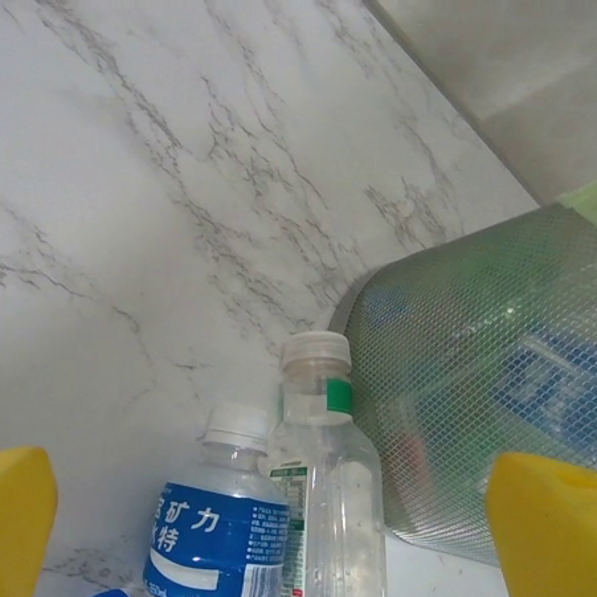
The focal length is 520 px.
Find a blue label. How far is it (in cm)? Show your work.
Pixel: (219, 543)
Opposite edges: (153, 539), (281, 564)
Apparent size = sqrt((281 - 153)^2 + (564 - 539)^2) = 130 px
True size ≈ 5.8 cm
Depth = focal length * true size / apparent size = 520 * 5.8 / 130 = 23.2 cm
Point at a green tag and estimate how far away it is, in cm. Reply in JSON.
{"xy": [339, 391], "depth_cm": 29.4}
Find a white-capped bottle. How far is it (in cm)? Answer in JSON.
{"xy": [324, 462], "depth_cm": 27.1}
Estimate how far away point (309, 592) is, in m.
0.244
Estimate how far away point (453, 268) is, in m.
0.297
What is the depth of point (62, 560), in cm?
23.0
